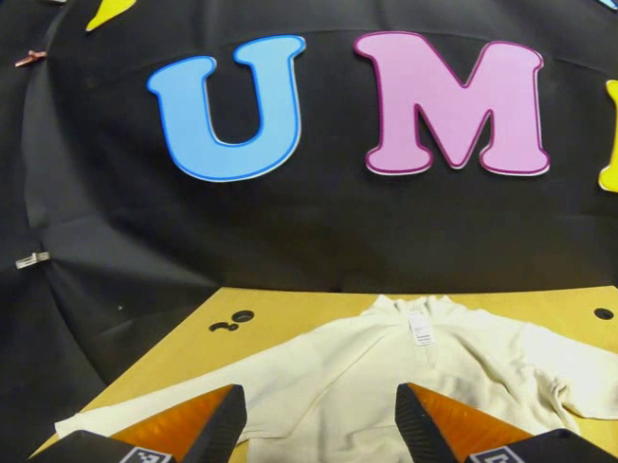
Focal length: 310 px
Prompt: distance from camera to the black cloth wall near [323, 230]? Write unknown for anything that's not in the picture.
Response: Around 24.2in

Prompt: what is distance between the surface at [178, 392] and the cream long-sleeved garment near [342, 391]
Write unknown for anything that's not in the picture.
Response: Around 10.9in

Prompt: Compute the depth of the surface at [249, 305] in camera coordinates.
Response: Around 27.5in

